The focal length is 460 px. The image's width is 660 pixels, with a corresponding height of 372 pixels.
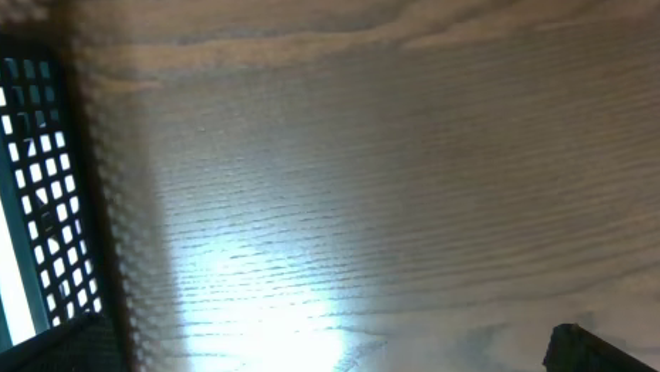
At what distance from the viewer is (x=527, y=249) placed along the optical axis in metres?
0.288

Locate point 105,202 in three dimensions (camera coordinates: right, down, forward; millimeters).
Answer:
(-136, 10, 277)

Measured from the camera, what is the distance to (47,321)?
20.6 cm

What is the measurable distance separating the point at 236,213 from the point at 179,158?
4.7 cm

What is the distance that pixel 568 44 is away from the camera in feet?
0.852

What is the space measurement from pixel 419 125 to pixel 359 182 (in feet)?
0.158

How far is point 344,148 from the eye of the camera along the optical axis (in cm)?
27.2

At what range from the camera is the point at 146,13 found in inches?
9.96

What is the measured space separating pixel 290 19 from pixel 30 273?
0.179m

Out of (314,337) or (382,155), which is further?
(314,337)

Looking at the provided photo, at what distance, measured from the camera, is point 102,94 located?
263 millimetres

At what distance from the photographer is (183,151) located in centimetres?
27.1

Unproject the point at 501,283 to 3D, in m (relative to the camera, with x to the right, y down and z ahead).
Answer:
(0.109, 0.062, 0.293)

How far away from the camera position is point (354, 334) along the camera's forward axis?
0.985 feet

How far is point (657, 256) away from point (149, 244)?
12.56 inches

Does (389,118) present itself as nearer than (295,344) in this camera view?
Yes

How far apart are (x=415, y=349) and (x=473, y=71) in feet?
0.589

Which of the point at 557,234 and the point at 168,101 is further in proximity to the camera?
the point at 557,234

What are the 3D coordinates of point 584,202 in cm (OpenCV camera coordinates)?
(15.5, 1.0, 28.1)

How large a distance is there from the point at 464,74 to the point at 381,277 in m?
0.132

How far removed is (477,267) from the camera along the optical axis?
0.290 meters
